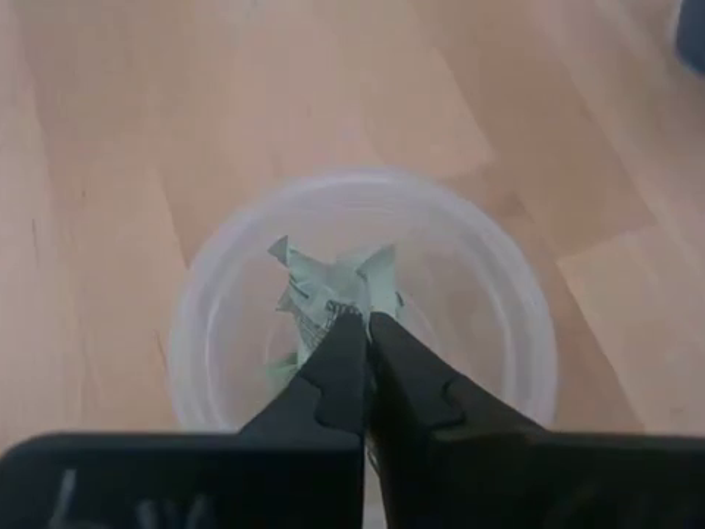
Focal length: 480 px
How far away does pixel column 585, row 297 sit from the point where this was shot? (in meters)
0.194 m
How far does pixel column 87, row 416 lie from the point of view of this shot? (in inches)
6.7 in
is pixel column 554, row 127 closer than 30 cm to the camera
yes
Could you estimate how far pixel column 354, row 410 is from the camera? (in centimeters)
6.2 cm
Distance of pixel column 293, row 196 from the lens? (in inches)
5.8 in
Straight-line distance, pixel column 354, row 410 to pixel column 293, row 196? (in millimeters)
95 mm
